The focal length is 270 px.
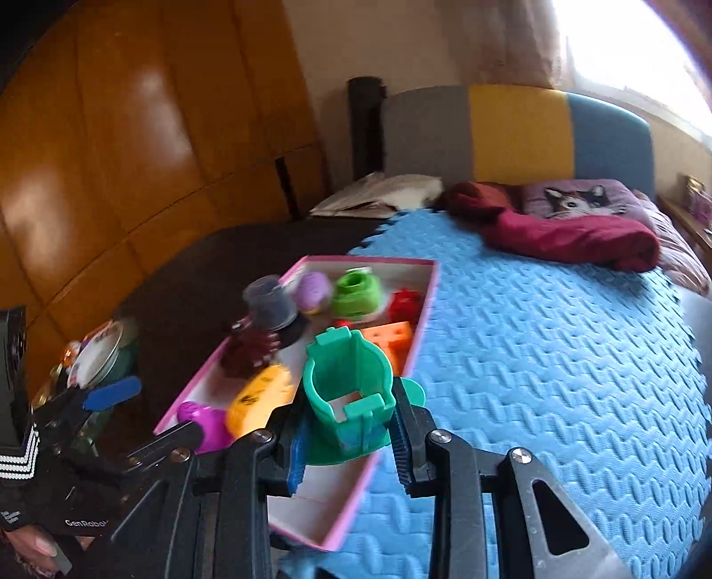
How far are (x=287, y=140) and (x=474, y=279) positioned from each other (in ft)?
4.134

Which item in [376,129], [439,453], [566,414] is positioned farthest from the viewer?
[376,129]

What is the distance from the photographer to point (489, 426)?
0.569 ft

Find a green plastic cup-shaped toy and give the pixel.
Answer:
(349, 396)

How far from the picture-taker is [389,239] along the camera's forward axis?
43.8 centimetres

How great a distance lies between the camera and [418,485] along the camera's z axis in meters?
0.064

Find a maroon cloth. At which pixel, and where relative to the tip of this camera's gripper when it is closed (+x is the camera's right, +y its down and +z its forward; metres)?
(574,235), offset (0.326, -0.146, 0.157)

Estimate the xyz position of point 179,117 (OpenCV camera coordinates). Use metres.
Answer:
(-0.633, -0.719, 0.672)

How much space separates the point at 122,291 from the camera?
679mm

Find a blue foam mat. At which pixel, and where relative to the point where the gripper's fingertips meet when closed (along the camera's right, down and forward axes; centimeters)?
(556,334), offset (20.7, -1.3, 8.9)

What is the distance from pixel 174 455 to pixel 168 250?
998mm

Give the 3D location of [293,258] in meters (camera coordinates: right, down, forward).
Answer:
(-0.103, -0.096, 0.490)

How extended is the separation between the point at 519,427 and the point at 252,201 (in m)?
1.225

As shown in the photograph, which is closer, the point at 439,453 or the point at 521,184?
the point at 439,453

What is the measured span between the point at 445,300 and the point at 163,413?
14.39 inches

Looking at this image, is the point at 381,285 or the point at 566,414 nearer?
the point at 566,414

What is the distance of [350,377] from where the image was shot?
4.49 inches

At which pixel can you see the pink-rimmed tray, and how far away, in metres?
[424,307], 0.245 metres

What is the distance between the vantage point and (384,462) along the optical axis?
173 mm

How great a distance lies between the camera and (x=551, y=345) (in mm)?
210

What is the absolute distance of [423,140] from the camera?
86.4 cm
